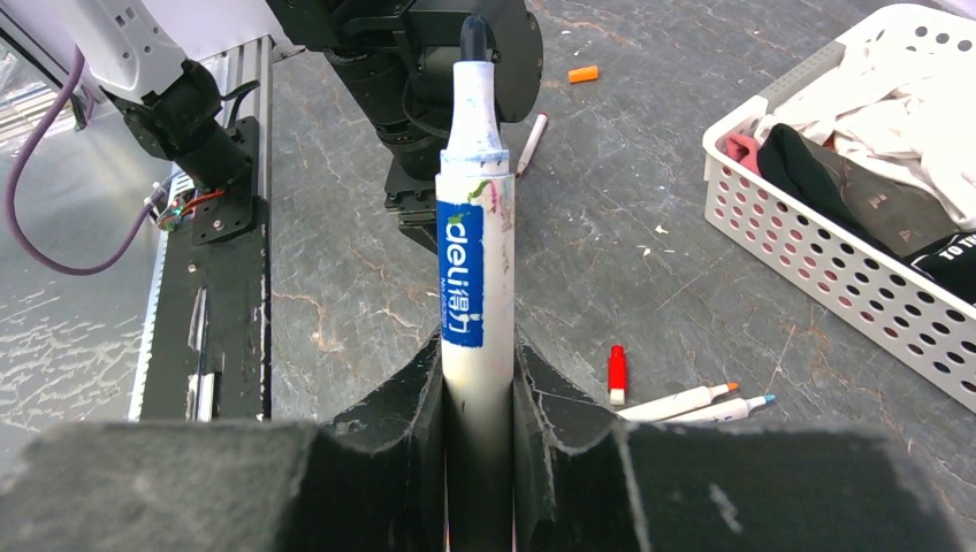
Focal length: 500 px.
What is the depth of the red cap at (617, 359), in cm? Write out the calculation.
Real span ≈ 3.1 cm
Opposite edges: (617, 344), (617, 388)
Apparent span = 388 - 344 = 44 px
Distance = focal length × real span / apparent span = 500 × 3.1 / 44 = 35.2 cm
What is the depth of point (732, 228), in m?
0.377
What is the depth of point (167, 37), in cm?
43.5
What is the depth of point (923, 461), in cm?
28.5
